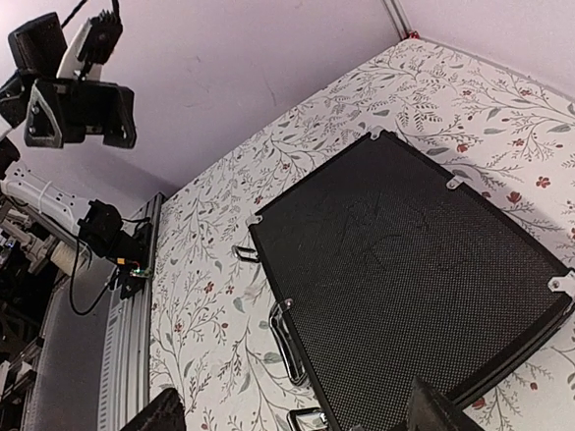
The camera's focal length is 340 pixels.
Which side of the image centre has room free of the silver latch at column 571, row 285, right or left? left
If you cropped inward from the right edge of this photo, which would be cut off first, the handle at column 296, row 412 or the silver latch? the silver latch
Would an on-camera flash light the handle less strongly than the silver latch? yes
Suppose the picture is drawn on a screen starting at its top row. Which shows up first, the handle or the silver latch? the silver latch
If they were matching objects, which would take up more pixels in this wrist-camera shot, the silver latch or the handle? the silver latch
